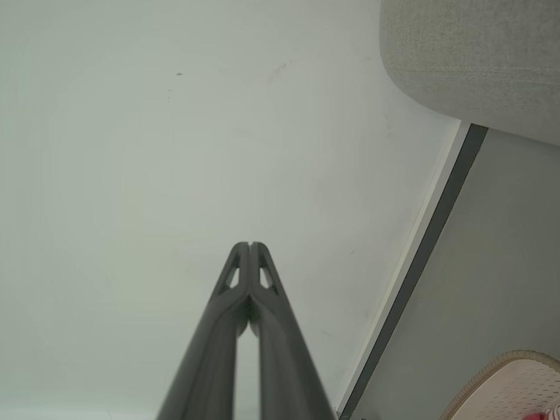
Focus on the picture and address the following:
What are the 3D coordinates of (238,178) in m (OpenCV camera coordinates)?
(-0.083, -0.063, 0.559)

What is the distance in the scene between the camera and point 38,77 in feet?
1.45

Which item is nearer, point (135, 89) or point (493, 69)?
point (493, 69)

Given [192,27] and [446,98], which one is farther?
[192,27]

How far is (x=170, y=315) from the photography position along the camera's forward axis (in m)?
0.68

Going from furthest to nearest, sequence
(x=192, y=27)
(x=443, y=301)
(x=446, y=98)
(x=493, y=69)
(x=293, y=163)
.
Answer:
(x=443, y=301)
(x=293, y=163)
(x=192, y=27)
(x=446, y=98)
(x=493, y=69)

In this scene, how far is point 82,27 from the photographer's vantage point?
1.402 ft

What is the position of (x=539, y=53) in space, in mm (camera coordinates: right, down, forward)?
(150, -91, 173)

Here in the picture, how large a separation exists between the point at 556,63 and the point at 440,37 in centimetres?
10.5

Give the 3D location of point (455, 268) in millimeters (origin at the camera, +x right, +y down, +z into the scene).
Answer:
(386, 130, 644)

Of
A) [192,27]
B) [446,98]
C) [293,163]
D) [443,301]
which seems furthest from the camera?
[443,301]

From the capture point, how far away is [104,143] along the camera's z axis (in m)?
0.50

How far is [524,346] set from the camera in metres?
0.47

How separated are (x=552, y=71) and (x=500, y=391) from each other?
383 mm

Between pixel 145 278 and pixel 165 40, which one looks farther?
pixel 145 278

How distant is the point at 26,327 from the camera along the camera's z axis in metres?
0.64

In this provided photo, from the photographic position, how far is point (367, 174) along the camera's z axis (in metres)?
0.59

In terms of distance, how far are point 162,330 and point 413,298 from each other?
0.67 m

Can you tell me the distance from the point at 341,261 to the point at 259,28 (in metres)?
0.49

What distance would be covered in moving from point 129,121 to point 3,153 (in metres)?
0.25

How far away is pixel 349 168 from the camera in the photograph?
1.897 feet

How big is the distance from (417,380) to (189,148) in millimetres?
774

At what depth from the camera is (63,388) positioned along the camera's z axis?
2.435 ft
